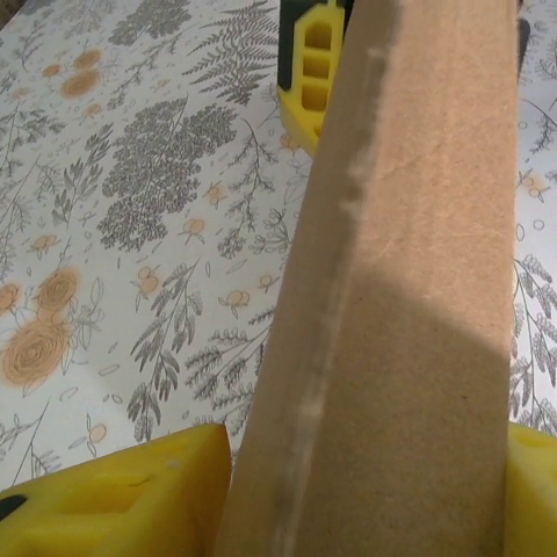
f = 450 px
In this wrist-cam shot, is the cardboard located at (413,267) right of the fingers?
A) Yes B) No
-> A
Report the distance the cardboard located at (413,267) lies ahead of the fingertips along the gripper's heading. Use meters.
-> 0.005m
